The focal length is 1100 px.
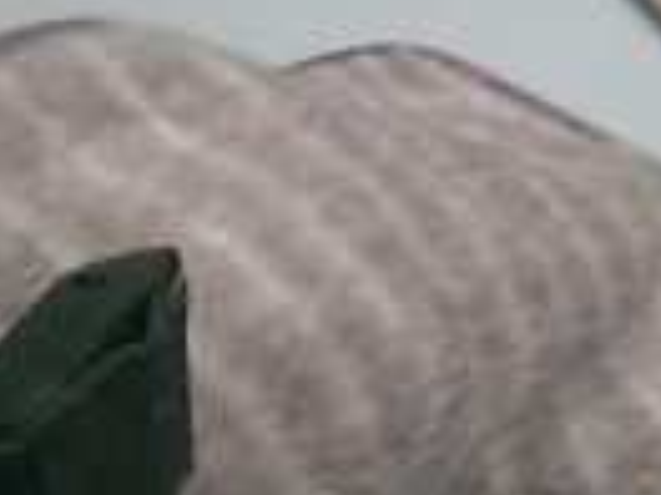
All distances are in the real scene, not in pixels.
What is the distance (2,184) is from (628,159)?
0.378 ft

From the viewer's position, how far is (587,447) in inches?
7.28

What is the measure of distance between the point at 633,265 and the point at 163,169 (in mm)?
86

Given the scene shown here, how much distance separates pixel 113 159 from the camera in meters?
0.16

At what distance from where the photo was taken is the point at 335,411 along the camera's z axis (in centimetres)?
13.7

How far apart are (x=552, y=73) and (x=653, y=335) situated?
95mm

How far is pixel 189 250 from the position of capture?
0.15m

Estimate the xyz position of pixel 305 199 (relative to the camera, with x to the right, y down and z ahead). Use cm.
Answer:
(-0.3, -0.7, 15.8)

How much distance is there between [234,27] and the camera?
11.04 inches

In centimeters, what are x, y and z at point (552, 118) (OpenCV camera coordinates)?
(4.5, -2.6, 22.0)

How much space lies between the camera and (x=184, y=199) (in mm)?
157

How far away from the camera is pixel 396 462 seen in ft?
0.46

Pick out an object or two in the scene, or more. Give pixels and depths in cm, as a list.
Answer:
- cloth (426, 285): 16.0 cm

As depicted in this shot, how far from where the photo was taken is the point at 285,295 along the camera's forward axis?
5.69 inches
